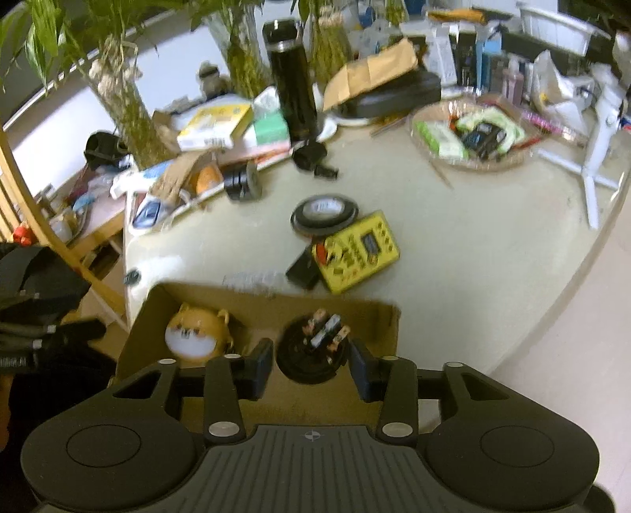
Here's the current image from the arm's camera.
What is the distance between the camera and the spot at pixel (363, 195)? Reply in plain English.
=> The distance between the lens and the spot at pixel (363, 195) is 407 millimetres.
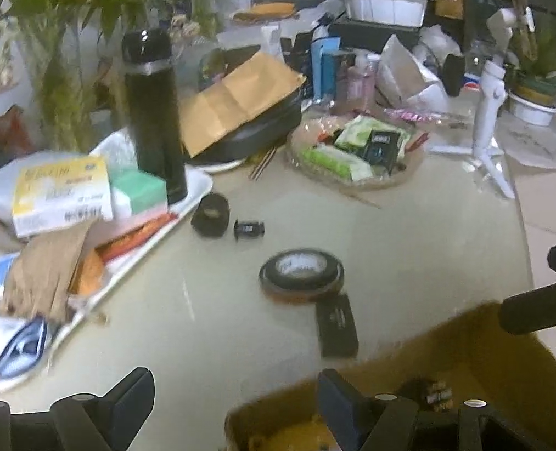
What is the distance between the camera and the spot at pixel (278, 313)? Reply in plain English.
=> The distance between the lens and the spot at pixel (278, 313) is 394 millimetres.
